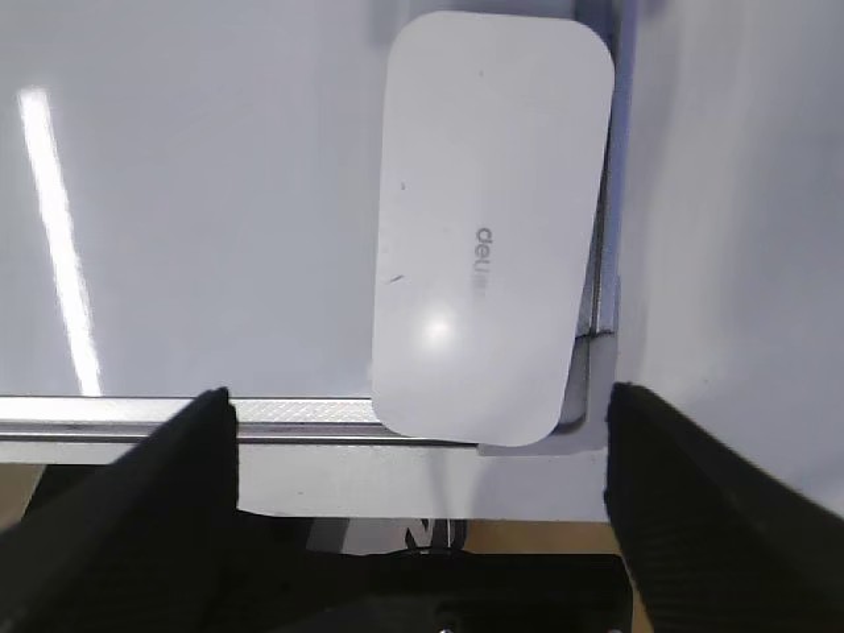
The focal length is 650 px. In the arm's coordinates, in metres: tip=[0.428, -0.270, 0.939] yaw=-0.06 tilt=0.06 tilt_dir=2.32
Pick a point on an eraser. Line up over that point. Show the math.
Eraser: pixel (487, 231)
Going straight down, the gripper lands at: (426, 274)
Offset right in the picture ≈ 0.018 m
Offset up in the picture ≈ 0.013 m
Picture right, in the arm's axes = (cos(yaw), sin(yaw)) = (cos(-0.06), sin(-0.06)) = (0.998, -0.060)
Picture up, in the arm's axes = (-sin(yaw), cos(yaw)) = (0.060, 0.998)
Move = offset right × picture right + offset up × picture up = 0.018 × (0.998, -0.060) + 0.013 × (0.060, 0.998) = (0.019, 0.012) m
New position = tip + move = (0.428, -0.270) + (0.019, 0.012) = (0.447, -0.258) m
Length of the move = √(0.019² + 0.012²) = 0.022 m
Lined up before moving (within 0.02 m)? 0.022 ≥ 0.02, so no
